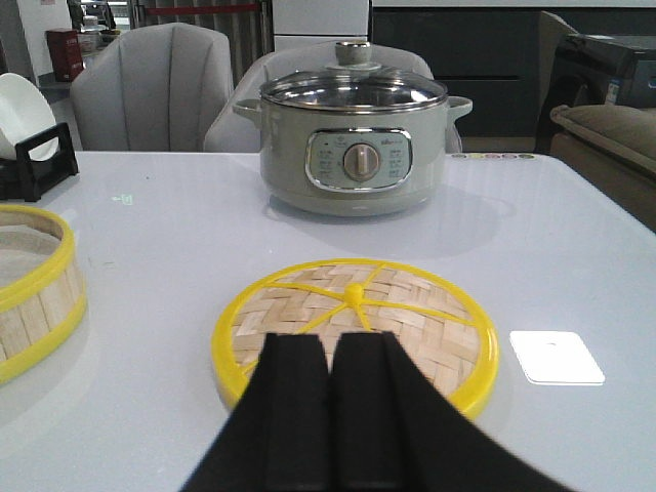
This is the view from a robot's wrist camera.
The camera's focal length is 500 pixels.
1. Using depth, how far is pixel (207, 410) from the flat woven lid at (359, 309)?
0.129 meters
2. Pick the farther one: pixel (131, 436) or the flat woven lid at (359, 309).
the flat woven lid at (359, 309)
3. Judging from the image, how far is pixel (636, 158) from pixel (380, 49)?
0.718 meters
4. Guess how far pixel (207, 410) is from the lens.
0.346 meters
5. I'm trying to figure out how much farther back pixel (380, 49) is than pixel (71, 195). Any idea?
0.308 meters
6. Estimate the distance between the camera and pixel (81, 131).
1.457 meters
